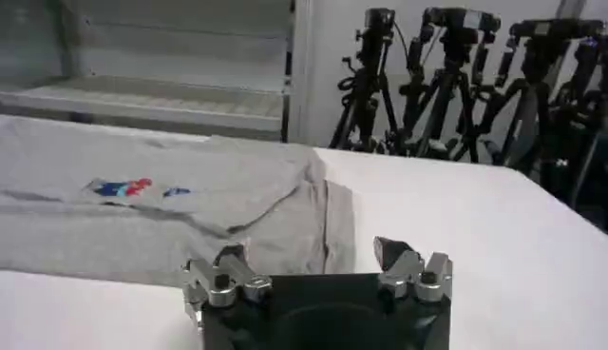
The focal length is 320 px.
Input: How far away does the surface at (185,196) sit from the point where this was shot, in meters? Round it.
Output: around 0.37m
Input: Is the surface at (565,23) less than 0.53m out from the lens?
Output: nope
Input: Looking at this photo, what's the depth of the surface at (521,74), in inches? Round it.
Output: around 49in
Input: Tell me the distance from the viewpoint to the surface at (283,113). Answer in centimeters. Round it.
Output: around 83cm
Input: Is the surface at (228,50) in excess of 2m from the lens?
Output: nope
